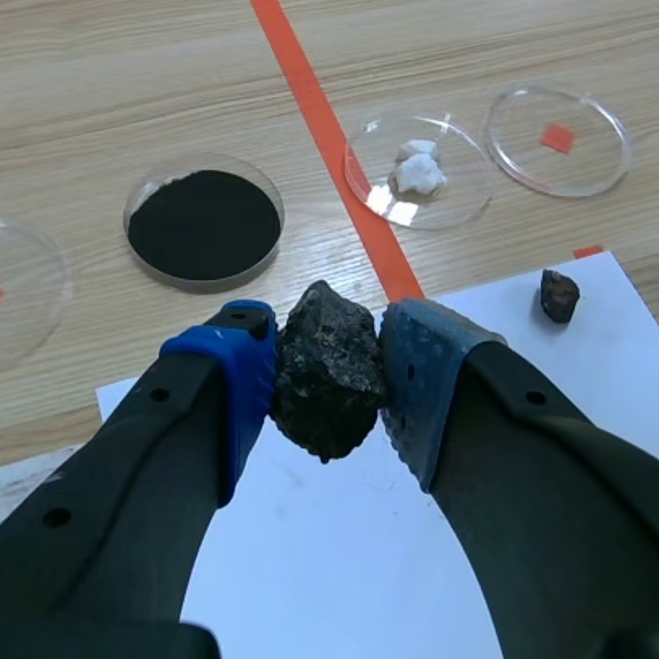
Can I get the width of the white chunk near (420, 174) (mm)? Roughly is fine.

~28 millimeters

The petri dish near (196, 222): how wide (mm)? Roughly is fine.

~86 millimeters

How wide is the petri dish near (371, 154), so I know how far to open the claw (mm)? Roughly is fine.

~90 millimeters

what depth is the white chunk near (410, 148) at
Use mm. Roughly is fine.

~374 millimeters

